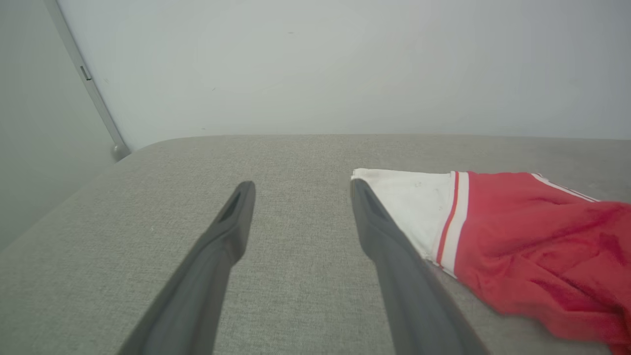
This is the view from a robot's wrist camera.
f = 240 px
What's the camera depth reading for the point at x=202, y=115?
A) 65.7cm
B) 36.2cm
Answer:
A
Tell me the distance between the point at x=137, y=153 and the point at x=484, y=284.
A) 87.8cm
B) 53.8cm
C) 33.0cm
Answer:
B
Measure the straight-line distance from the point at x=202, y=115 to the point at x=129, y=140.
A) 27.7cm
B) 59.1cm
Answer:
A
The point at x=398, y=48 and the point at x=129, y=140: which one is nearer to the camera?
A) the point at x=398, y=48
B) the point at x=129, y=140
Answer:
A
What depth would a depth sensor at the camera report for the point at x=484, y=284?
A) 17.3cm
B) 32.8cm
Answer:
A
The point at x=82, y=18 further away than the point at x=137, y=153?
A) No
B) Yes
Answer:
B
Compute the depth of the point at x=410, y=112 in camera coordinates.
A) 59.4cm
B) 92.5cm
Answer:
A
